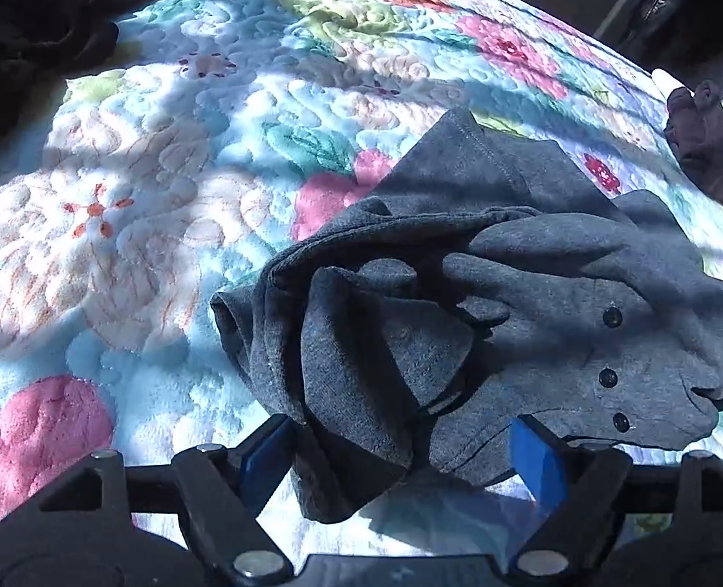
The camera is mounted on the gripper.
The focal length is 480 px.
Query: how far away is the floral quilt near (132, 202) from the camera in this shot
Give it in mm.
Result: approximately 234 millimeters
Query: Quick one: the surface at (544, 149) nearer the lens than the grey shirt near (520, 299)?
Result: no
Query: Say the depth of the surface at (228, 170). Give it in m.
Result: approximately 0.266 meters
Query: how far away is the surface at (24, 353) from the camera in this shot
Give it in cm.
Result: approximately 17.2 centimeters
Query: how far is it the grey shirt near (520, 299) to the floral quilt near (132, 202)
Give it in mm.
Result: approximately 205 millimeters
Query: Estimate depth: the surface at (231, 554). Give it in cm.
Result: approximately 6.3 centimeters
